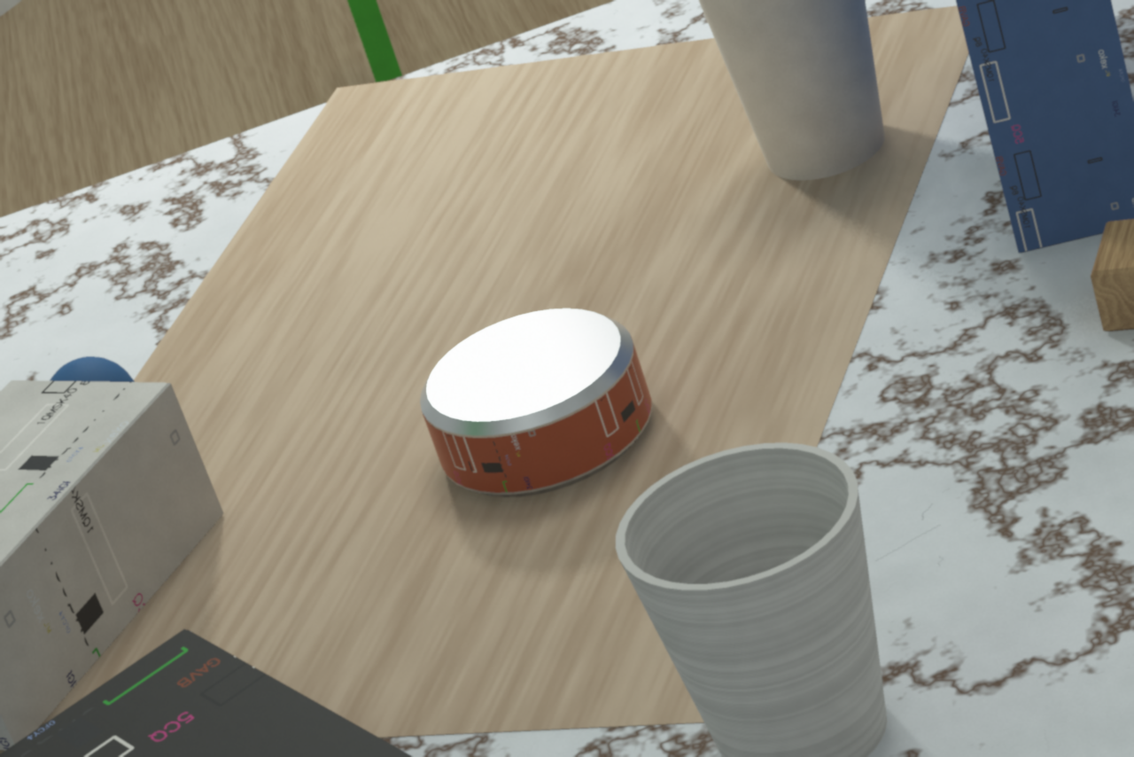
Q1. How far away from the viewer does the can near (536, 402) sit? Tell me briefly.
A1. Somewhere near 1.2 m.

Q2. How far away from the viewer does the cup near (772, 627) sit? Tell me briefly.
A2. Somewhere near 1.0 m.

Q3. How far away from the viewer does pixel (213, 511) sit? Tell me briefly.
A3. Somewhere near 1.3 m.

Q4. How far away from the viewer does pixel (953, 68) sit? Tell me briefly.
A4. Somewhere near 1.4 m.

